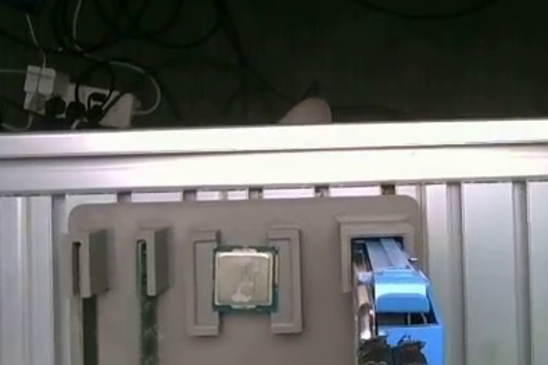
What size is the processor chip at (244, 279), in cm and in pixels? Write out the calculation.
Actual span ≈ 3.5 cm
Opposite edges: (244, 247), (244, 310)
Span in the image = 310 - 247 = 63 px
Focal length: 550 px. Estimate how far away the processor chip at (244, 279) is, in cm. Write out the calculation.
Distance = focal length · actual span / span in the image = 550 · 3.5 / 63 = 30.6 cm
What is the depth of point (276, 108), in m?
1.145
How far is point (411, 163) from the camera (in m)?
0.330
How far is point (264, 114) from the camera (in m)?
1.145
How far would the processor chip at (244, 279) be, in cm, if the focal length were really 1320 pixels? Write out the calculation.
Distance = focal length · actual span / span in the image = 1320 · 3.5 / 63 = 73.3 cm
